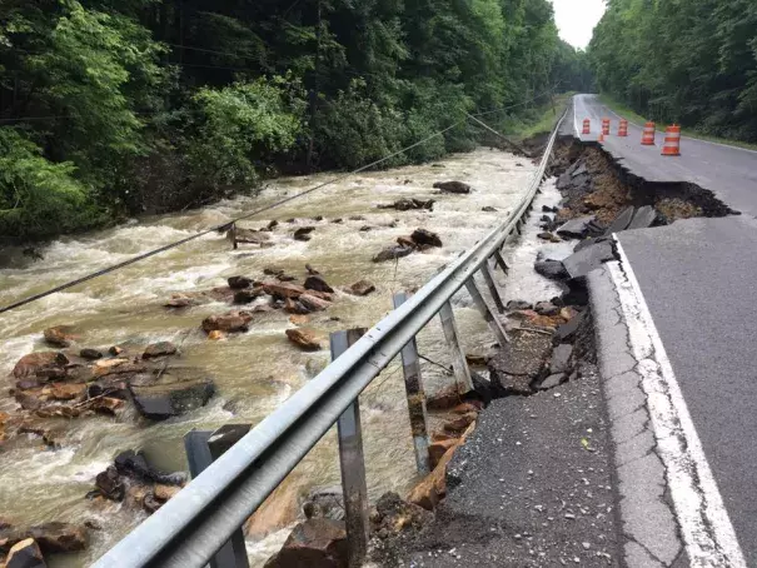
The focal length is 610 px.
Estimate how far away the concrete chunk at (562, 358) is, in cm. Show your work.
Edges: (560, 343), (560, 372)
Real size ≈ 22.3 cm
Size in pixels = 372 - 343 = 29 px
Distance = focal length × real size / size in pixels = 610 × 22.3 / 29 = 469.1 cm
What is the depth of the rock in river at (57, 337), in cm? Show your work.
Edges: (43, 336), (72, 336)
Real size ≈ 32.7 cm
Size in pixels = 72 - 43 = 29 px
Distance = focal length × real size / size in pixels = 610 × 32.7 / 29 = 687.8 cm
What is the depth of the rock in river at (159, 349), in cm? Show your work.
Edges: (142, 354), (177, 348)
Real size ≈ 37.4 cm
Size in pixels = √((177 - 142)² + (354 - 348)²) = 36 px
Distance = focal length × real size / size in pixels = 610 × 37.4 / 36 = 633.7 cm
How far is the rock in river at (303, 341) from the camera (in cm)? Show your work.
Edges: (286, 329), (319, 350)
Real size ≈ 42.0 cm
Size in pixels = √((319 - 286)² + (350 - 329)²) = 39 px
Distance = focal length × real size / size in pixels = 610 × 42.0 / 39 = 656.9 cm
